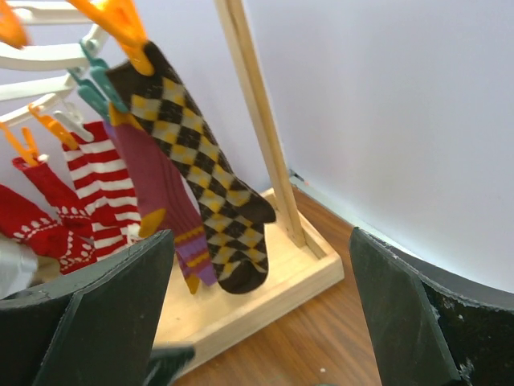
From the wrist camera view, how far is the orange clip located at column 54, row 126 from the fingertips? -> roughly 39.4 centimetres
